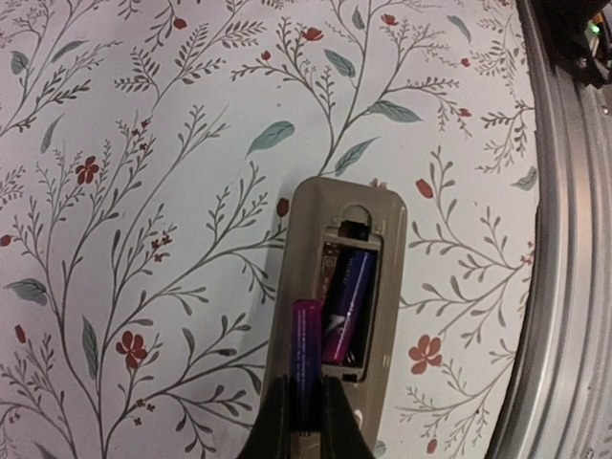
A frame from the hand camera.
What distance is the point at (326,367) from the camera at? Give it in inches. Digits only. 4.4
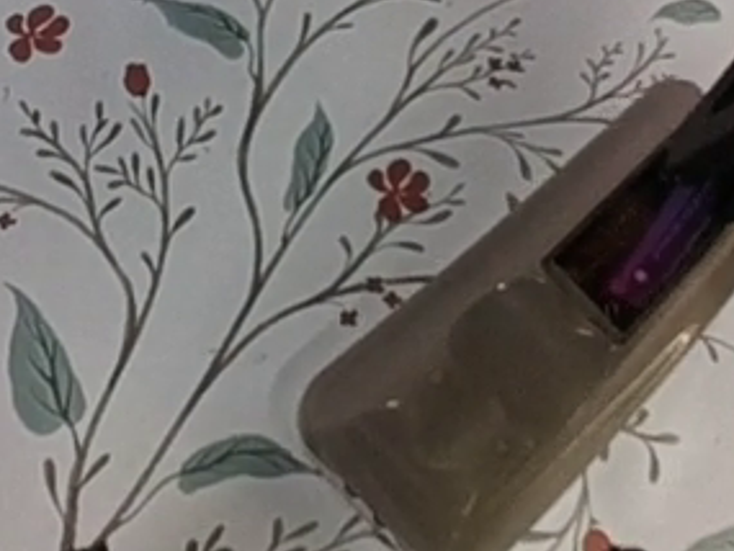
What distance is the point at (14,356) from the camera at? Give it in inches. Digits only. 6.6
